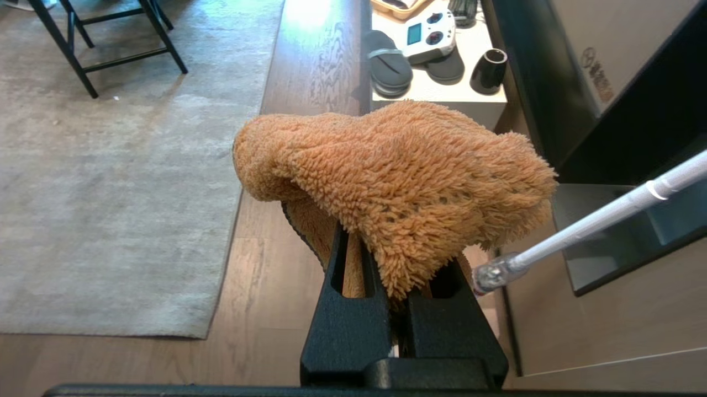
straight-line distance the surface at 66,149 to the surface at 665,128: 195.6cm
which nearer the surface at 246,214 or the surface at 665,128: the surface at 665,128
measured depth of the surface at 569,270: 75.8cm
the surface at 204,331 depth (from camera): 107.9cm
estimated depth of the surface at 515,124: 107.3cm
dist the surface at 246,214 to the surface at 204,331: 41.3cm
